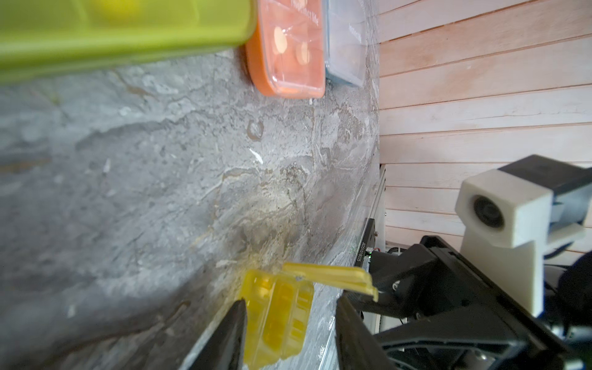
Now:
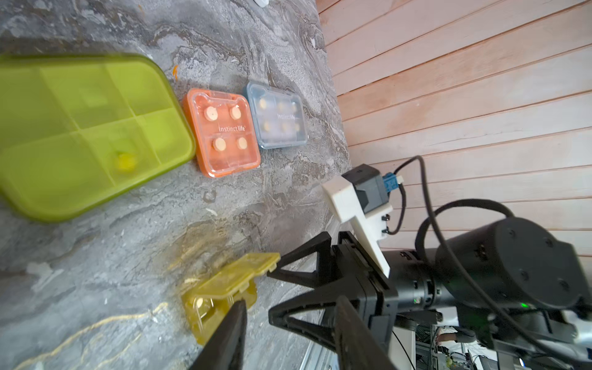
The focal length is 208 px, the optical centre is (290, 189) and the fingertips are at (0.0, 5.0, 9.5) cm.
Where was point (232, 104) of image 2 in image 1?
out of view
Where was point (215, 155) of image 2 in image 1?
[273, 58]
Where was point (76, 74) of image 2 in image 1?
out of view
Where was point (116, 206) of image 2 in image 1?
[90, 102]
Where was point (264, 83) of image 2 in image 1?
out of view
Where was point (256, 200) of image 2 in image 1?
[304, 151]
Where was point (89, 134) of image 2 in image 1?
out of view
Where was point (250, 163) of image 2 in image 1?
[315, 88]
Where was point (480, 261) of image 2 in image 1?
out of view
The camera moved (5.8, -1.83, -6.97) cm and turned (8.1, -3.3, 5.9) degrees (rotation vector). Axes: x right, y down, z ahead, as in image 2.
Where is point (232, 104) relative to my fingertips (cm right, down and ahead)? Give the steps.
Same point in image 1: out of view, so can't triangulate
Estimated depth ~ 19.0 cm
Right of the camera ~ -5.3 cm
Down from the camera ~ -7.2 cm
Offset = (right, down, depth) - fingertips = (-5.3, -7.2, 19.0) - (0.0, 5.0, 9.5) = (-5.3, -12.2, 9.5) cm
Between the fingers? no
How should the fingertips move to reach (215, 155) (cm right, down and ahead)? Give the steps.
Same point in image 1: (273, 58)
Lens distortion: small
Without the rotation = (273, 58) rotated by (-8.1, 3.3, -5.9) degrees = (275, 98)
Disparity in x = 275 - 215 = 60 px
Pixels from centre = 275 - 290 = -15 px
Depth = (focal length * move right - pixels from centre * move ahead) / disparity = (208 * 5.8 - (-15) * (-6.97)) / 60 = (1206.4 - 104.55) / 60 = 1101.85 / 60 = 18.4 cm
Right of the camera ~ -6.6 cm
Down from the camera ~ -2.8 cm
Offset = (right, down, depth) - fingertips = (-6.6, -2.8, 18.4) - (0.0, 5.0, 9.5) = (-6.6, -7.8, 8.9) cm
Between the fingers? no
